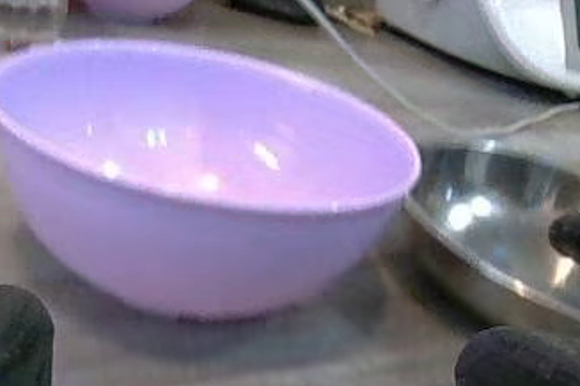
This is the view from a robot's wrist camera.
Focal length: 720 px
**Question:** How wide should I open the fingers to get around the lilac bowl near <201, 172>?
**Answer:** ~11.9 centimetres.

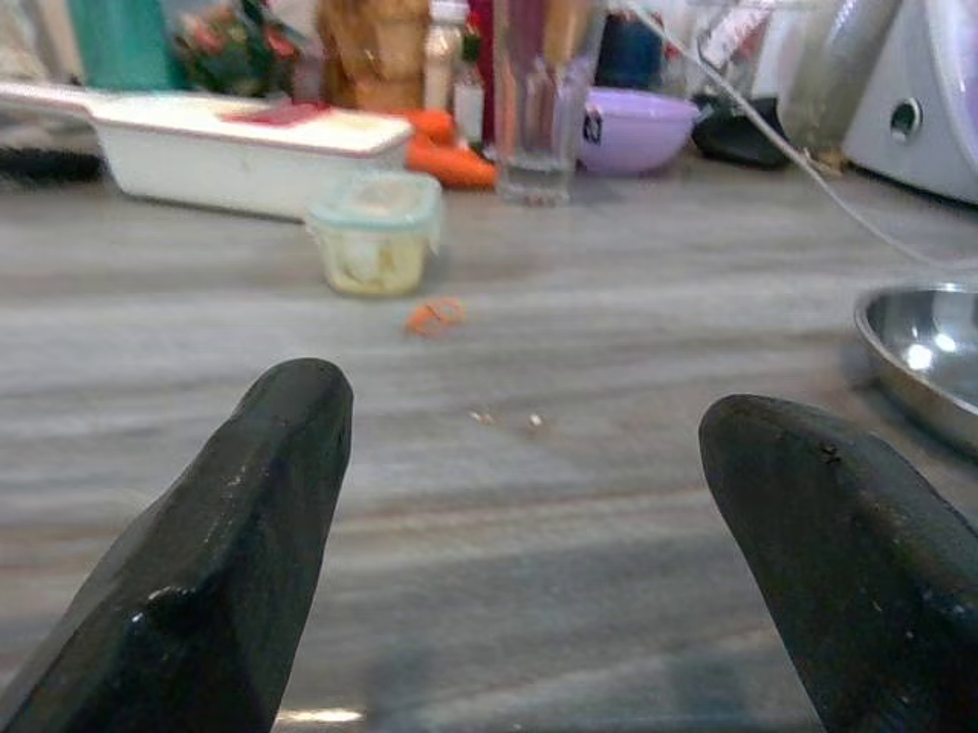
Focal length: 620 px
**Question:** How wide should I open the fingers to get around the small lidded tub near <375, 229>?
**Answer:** ~6.8 centimetres.

